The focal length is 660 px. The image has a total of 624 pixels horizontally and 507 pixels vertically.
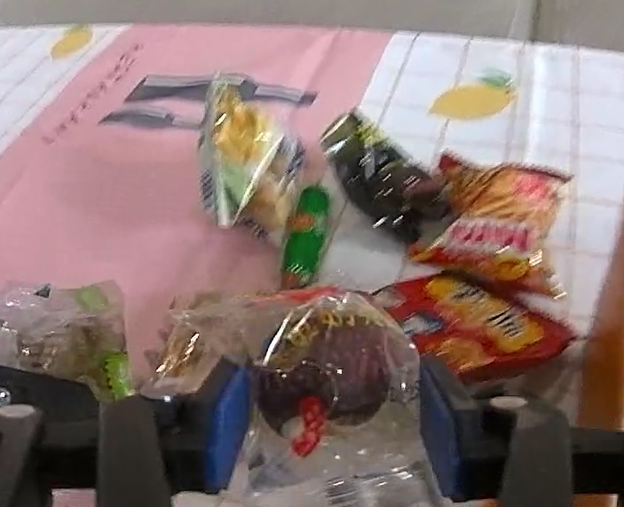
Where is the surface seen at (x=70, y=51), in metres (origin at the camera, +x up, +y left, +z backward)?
(0.215, 0.263, -0.662)

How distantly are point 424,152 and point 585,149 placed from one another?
0.388 feet

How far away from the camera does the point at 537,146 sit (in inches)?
17.94

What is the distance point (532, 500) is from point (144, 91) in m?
0.56

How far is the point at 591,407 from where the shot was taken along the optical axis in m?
0.27

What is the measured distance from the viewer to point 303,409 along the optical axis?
0.435 ft

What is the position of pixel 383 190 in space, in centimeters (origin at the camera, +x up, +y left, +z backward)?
(3.9, -4.4, -40.7)

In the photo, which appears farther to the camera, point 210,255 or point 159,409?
point 210,255

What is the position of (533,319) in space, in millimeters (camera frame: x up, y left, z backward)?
(-35, -114, -332)

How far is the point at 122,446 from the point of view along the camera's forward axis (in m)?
0.08

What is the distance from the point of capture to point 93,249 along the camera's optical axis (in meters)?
0.44

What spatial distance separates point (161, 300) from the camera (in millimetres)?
399

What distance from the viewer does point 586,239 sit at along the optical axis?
389 millimetres

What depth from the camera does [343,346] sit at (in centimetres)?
13.7

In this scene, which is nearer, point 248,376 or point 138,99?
point 248,376

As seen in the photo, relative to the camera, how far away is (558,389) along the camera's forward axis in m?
0.32

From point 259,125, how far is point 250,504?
0.724ft

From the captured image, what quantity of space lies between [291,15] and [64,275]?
1.247 ft

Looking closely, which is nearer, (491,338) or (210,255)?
(491,338)

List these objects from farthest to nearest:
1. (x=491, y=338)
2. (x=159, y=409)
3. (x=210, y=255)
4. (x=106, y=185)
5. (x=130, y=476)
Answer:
(x=106, y=185), (x=210, y=255), (x=491, y=338), (x=159, y=409), (x=130, y=476)

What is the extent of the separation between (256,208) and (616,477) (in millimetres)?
336

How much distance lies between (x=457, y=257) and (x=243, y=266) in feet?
0.44

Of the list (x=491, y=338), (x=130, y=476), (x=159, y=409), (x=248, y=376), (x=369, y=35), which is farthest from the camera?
(x=369, y=35)
